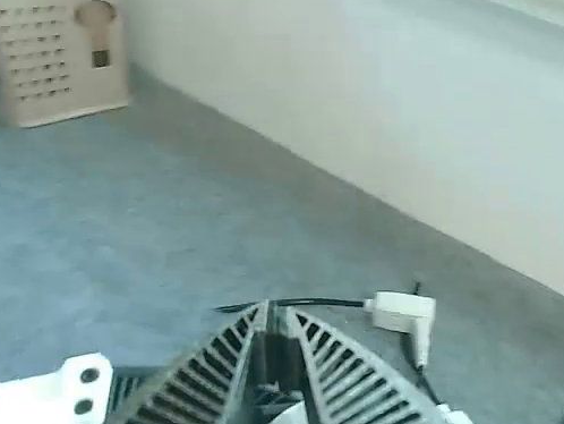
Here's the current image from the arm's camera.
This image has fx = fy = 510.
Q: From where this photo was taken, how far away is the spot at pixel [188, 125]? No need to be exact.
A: 66 centimetres.
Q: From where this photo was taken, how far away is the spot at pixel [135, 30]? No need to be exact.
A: 76 centimetres.
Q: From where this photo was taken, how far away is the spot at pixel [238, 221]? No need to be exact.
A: 52 centimetres.
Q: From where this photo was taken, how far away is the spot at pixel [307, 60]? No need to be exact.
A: 58 centimetres.
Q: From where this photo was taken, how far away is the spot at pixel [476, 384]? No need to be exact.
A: 39 centimetres.
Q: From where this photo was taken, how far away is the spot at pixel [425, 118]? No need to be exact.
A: 52 centimetres.
